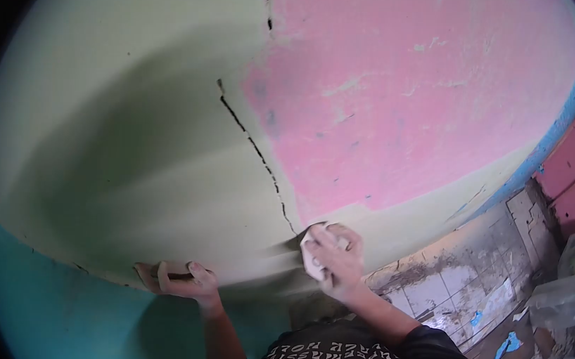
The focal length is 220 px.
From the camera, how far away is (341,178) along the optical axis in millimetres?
228

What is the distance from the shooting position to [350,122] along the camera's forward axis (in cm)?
16.4

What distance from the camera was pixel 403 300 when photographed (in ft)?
3.71

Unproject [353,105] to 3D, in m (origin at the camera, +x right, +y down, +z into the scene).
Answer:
(0.048, -0.057, 0.152)

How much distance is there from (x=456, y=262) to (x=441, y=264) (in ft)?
0.44

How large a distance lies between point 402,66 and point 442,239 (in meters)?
1.62

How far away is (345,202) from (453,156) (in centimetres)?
19.3

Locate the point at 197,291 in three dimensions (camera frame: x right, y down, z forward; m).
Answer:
(-0.155, 0.183, 0.305)

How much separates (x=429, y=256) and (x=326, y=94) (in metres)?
1.56

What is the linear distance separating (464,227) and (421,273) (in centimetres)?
53.8

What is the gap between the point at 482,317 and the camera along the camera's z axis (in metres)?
0.82

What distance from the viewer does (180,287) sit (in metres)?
0.28

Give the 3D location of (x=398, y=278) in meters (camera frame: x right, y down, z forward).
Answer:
(0.751, 0.668, 1.219)

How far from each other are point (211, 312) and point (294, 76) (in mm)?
439

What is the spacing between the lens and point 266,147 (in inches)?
6.46

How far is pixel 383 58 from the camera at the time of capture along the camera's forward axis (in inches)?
4.73

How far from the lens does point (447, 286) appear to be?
1055 millimetres

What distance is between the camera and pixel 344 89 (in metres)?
0.14
